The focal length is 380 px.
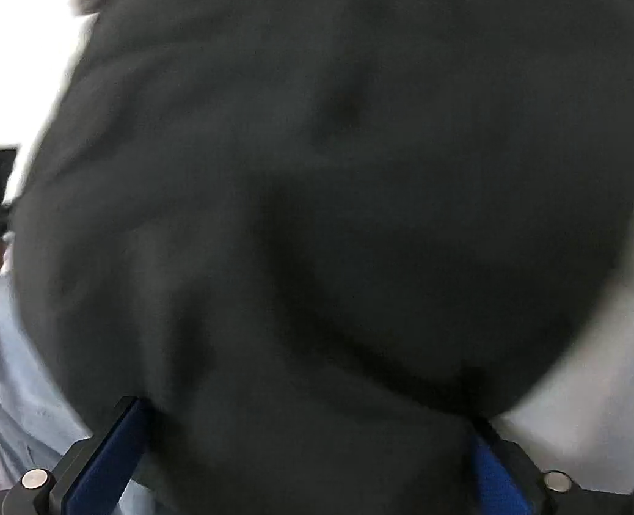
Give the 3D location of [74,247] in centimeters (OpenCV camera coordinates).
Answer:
(-9.1, -0.6, 12.0)

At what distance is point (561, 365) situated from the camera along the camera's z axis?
0.083m

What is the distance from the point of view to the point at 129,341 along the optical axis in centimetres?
11.2

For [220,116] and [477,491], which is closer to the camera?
[477,491]

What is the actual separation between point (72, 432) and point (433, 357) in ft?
0.959

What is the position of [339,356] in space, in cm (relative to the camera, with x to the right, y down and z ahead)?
(0.6, 2.5, 9.3)

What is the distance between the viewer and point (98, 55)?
0.499ft

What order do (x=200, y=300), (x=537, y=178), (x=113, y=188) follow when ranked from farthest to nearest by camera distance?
(x=113, y=188), (x=200, y=300), (x=537, y=178)

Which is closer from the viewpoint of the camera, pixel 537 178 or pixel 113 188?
pixel 537 178

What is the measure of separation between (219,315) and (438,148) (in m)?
0.070

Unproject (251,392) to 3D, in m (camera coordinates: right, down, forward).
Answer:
(-0.018, 0.036, 0.095)

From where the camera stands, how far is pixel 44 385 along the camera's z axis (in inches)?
10.07

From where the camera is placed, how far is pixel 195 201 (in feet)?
0.344

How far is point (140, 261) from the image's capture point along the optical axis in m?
0.110

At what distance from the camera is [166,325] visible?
101mm

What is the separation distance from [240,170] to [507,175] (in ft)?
0.224

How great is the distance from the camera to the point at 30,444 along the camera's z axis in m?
0.248

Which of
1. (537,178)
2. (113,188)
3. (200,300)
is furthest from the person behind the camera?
(113,188)

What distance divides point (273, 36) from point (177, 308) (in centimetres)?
9.1

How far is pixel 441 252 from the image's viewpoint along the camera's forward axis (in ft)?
0.280

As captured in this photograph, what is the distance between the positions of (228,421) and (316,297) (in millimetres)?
44
